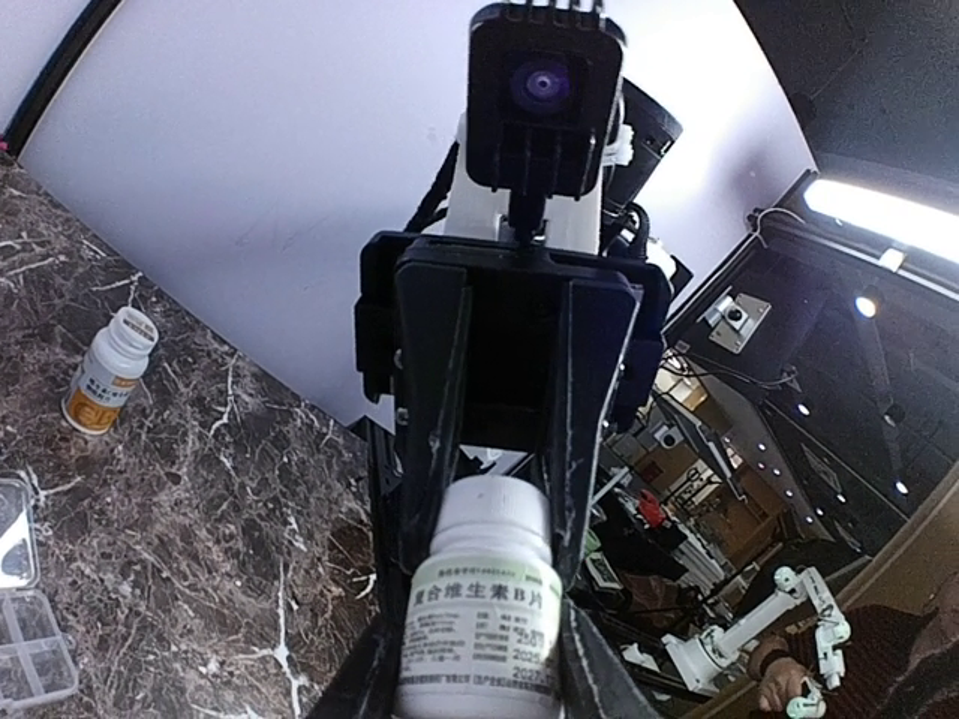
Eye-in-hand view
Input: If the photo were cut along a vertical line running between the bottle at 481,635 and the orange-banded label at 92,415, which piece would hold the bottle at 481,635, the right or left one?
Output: right
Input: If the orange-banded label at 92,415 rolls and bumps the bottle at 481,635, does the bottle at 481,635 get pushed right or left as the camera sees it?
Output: right
